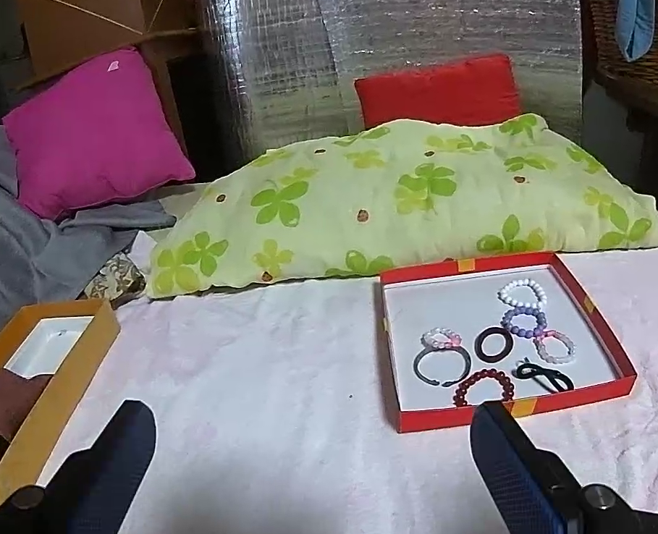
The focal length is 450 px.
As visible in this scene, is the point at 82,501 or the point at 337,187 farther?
the point at 337,187

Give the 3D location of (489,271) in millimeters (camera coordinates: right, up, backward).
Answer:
(235, -6, -620)

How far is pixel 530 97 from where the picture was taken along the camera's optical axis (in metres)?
1.060

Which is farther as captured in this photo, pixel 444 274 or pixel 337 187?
pixel 337 187

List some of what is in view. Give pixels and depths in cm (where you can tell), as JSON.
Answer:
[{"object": "black hair tie", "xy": [551, 375]}, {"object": "white bead bracelet", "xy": [522, 291]}, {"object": "dark maroon band", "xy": [493, 344]}, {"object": "red bead bracelet", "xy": [486, 385]}, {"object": "orange box", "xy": [14, 394], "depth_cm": 45.3}]

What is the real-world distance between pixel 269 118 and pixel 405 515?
1102 mm

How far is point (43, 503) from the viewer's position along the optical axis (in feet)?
0.210

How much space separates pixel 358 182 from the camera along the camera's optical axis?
2.288ft

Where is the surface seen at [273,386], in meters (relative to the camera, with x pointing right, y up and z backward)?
(-0.064, -0.138, -0.497)

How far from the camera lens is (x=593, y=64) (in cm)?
95.4

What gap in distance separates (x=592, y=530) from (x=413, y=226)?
1.983 ft

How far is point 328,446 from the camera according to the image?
1.359 ft

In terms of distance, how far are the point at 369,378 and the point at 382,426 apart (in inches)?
2.81

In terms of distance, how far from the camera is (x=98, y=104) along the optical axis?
830mm

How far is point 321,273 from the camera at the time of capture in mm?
679

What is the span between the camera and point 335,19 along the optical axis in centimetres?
103.6

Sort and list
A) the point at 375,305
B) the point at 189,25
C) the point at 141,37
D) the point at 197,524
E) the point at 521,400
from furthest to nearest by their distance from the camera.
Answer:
the point at 189,25, the point at 141,37, the point at 375,305, the point at 521,400, the point at 197,524

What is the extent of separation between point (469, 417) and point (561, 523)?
1.191 feet
